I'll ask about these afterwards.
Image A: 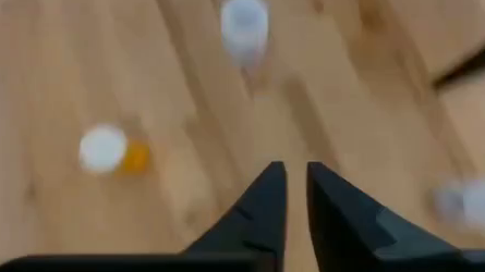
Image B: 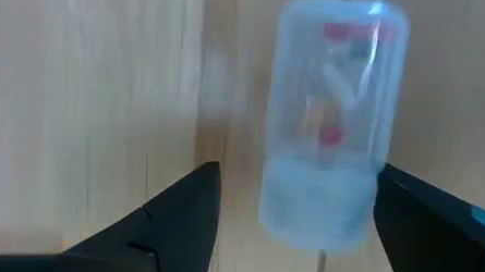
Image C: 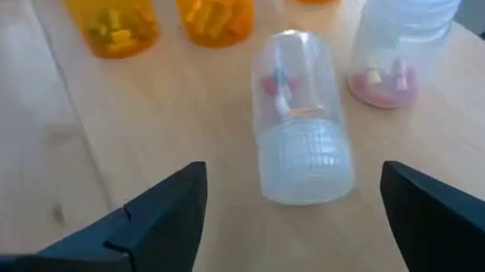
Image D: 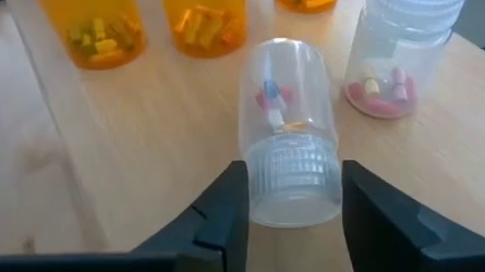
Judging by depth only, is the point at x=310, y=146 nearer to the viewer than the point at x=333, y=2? Yes.
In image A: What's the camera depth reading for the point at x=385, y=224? The distance from the camera to the point at x=385, y=224 comes out to 2.6 inches.
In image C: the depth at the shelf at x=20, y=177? Seen from the camera, the shelf at x=20, y=177 lies at a depth of 12.6 inches.
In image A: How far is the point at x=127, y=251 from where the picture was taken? From the lens, the point at x=127, y=251 is about 10.5 inches away.
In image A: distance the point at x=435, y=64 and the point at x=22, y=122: Between the point at x=435, y=64 and the point at x=22, y=122, the distance is 13.1 inches.
